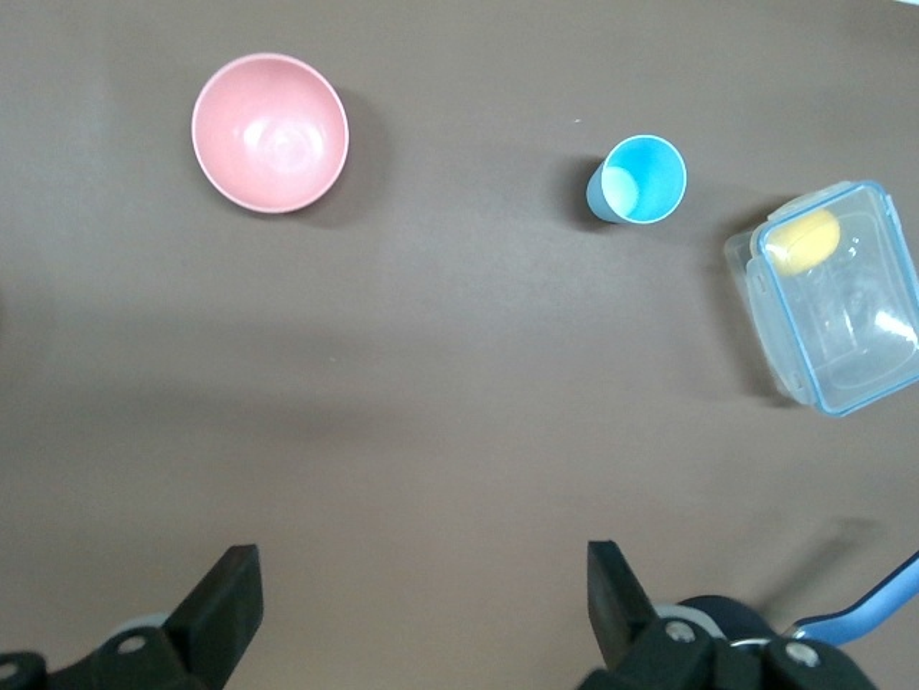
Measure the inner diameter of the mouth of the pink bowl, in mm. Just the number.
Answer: 123
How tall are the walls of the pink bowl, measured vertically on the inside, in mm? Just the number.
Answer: 33
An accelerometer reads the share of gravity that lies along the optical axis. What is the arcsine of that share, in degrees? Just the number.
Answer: 83
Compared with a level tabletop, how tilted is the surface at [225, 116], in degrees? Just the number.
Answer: 42
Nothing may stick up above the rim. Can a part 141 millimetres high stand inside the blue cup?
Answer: Nope
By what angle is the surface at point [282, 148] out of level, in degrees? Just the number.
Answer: 1
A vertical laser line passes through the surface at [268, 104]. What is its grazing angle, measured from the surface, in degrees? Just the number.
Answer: 64
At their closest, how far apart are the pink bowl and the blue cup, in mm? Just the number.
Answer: 228
